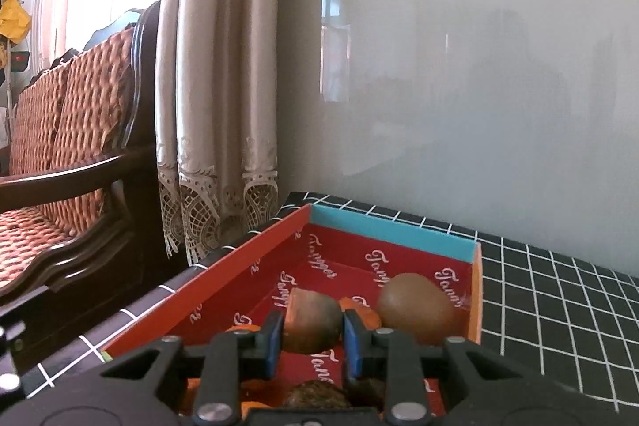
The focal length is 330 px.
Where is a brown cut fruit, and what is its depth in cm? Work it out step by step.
Location: (311, 323)
Endpoints: (308, 354), (318, 293)
Span in pixels = √((318 - 308)² + (354 - 293)²) = 62 px
Physical span ≈ 2.5 cm
Depth = focal length · physical span / span in pixels = 330 · 2.5 / 62 = 13.3 cm
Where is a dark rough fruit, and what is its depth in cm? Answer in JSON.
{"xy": [316, 397], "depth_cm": 15.6}
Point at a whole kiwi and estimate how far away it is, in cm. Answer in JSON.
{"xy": [416, 308], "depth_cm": 20.9}
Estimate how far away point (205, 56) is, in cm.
43.1
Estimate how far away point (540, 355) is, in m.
0.213
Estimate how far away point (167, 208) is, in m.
0.534
